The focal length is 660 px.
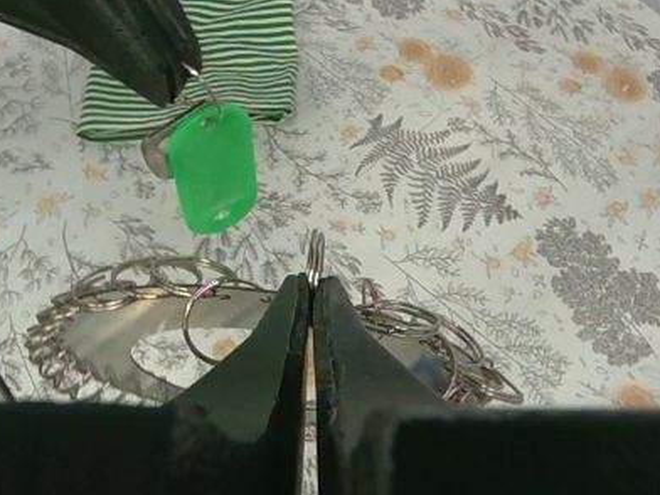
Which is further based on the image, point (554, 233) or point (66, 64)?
point (66, 64)

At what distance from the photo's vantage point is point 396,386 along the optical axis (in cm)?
8.7

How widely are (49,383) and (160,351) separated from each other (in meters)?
0.082

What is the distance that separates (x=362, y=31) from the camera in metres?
0.645

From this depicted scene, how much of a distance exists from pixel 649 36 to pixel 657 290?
28.5cm

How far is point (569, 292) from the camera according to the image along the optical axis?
1.755ft

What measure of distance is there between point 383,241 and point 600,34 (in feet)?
1.090

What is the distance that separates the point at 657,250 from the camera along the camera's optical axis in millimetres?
555

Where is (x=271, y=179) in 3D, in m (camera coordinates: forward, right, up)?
(0.565, -0.050, 0.059)

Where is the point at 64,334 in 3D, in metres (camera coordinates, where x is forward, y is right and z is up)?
(0.496, -0.200, -0.065)

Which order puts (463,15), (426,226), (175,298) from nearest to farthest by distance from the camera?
(175,298), (426,226), (463,15)

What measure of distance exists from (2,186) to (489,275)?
0.413 metres

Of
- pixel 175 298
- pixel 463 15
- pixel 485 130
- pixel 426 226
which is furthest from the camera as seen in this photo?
pixel 463 15

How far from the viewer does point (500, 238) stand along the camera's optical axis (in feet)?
1.812

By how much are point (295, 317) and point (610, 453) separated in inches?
3.32

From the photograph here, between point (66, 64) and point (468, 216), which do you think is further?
point (66, 64)

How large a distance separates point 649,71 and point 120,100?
506 millimetres

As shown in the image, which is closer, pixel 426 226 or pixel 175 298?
pixel 175 298

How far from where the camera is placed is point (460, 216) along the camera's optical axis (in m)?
0.559

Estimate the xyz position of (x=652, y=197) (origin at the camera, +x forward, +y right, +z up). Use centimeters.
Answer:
(57.8, 28.2, 4.4)

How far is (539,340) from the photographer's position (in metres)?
0.516

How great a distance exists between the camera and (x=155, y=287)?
515 millimetres

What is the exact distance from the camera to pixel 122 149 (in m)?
0.571
